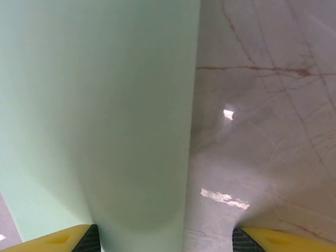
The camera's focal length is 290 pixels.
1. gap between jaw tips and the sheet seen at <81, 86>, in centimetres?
5.5 cm
